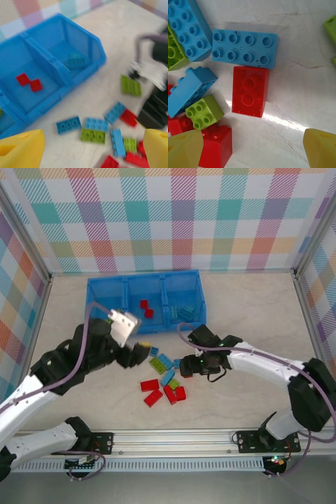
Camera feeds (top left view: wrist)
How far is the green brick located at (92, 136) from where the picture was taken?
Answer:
35.5 cm
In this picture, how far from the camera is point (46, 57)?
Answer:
38.4 cm
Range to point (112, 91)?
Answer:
44.2 cm
